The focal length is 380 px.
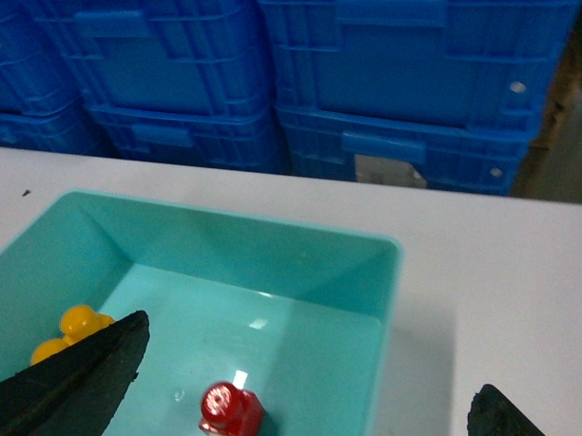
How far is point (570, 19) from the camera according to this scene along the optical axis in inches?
13.67

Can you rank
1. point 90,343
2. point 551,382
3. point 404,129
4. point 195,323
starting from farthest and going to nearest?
point 404,129, point 195,323, point 551,382, point 90,343

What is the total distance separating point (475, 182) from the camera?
0.49 metres

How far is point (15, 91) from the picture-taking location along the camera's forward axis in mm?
581

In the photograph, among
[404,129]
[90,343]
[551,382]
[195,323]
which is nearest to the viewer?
[90,343]

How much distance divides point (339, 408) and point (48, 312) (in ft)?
0.91

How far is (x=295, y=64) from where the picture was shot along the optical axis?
0.48 m

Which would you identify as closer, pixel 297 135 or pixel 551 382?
pixel 551 382

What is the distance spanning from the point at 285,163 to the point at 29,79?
15.83 inches

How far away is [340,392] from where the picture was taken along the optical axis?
289 millimetres

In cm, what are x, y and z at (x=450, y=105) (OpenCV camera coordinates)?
(18.5, -13.0, 44.3)

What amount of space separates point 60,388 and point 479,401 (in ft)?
0.29

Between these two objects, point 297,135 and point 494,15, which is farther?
point 297,135

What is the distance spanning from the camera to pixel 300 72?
1.598ft

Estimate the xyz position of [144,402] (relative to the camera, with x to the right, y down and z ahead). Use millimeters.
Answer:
(-125, 157, 322)

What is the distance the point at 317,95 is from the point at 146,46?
0.22 meters

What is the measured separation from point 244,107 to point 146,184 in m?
0.17

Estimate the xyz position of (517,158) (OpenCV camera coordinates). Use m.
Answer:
(0.267, -0.071, 0.447)

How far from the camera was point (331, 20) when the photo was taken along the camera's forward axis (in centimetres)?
42.8

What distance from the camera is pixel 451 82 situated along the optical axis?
0.42 m

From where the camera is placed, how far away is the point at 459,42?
0.39 m

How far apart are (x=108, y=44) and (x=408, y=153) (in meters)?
0.41

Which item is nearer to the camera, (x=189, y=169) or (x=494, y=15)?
(x=494, y=15)
